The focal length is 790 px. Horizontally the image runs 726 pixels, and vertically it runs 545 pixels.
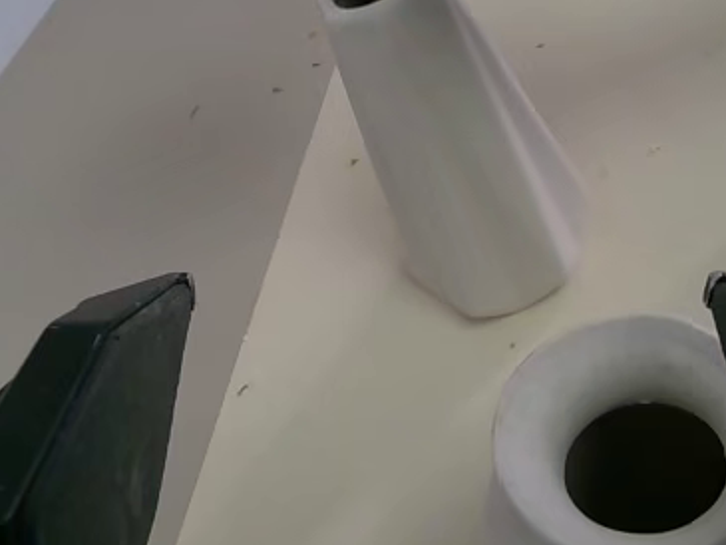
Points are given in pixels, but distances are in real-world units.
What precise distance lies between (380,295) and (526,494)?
22.4 cm

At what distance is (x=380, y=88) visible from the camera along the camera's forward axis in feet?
0.83

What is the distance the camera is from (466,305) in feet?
1.03

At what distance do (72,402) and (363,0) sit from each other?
0.668 ft

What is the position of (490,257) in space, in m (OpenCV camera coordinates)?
(0.049, -0.006, 0.300)

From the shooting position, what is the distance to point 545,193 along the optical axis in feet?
0.97

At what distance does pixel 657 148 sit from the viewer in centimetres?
33.2

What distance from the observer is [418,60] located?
24.5 centimetres

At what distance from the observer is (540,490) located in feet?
0.41

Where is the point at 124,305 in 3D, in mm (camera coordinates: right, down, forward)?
(-26, 3, 85)

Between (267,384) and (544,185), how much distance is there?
14.6cm

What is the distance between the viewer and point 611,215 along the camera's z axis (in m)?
0.32

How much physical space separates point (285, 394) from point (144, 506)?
0.25 m

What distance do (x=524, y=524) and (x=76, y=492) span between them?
78mm

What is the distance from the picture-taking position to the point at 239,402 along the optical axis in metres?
0.34

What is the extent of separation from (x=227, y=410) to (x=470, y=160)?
0.513 ft

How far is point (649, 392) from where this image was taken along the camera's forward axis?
5.54 inches

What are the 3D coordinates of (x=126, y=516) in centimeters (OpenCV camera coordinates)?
(-2.3, 2.4, 7.8)
